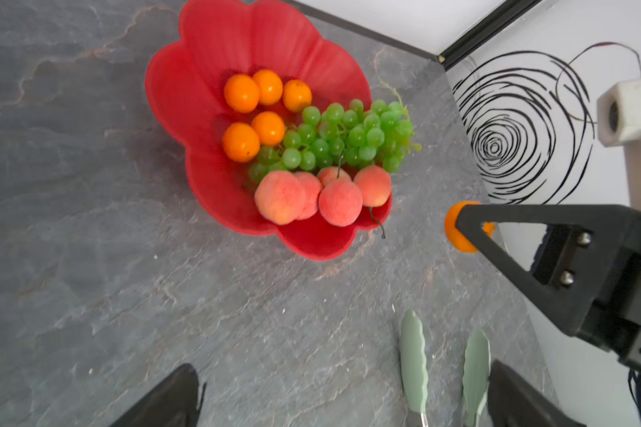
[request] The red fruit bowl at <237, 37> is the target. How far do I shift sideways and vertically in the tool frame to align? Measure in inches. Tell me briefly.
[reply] Move 4.0 inches to the left and 3.3 inches up.
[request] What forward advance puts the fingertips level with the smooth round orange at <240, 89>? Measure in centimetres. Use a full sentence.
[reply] The smooth round orange at <240, 89> lies ahead of the gripper tips, along the gripper axis, by 24.5 centimetres.
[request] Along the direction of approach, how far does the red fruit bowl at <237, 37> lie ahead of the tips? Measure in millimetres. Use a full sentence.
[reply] The forward distance from the fingertips along the gripper's axis to the red fruit bowl at <237, 37> is 279 millimetres.
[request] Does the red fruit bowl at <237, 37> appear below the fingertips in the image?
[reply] No.
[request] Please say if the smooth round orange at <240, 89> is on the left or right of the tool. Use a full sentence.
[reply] The smooth round orange at <240, 89> is positioned to the gripper's left.
